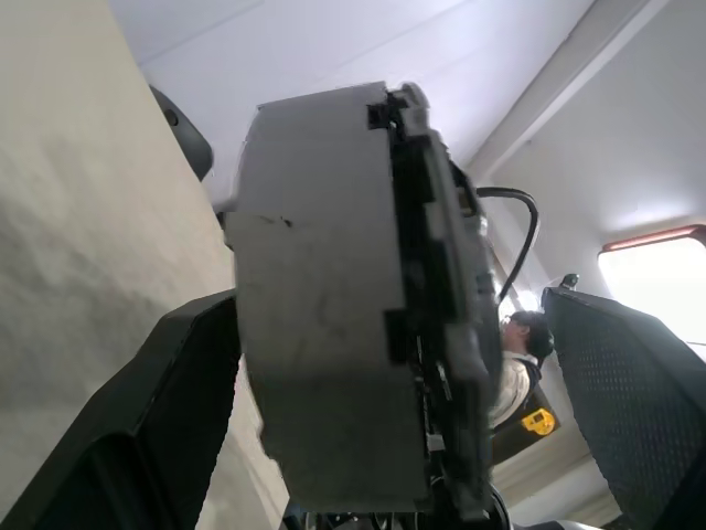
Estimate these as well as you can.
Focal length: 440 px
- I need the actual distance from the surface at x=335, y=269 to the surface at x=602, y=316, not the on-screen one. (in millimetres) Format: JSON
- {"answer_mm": 51}
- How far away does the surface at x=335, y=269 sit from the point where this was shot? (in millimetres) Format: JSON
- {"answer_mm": 73}
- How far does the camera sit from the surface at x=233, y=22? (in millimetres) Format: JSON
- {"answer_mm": 965}
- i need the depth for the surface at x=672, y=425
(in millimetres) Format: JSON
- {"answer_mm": 61}
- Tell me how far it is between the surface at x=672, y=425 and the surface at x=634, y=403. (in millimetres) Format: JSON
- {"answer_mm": 8}
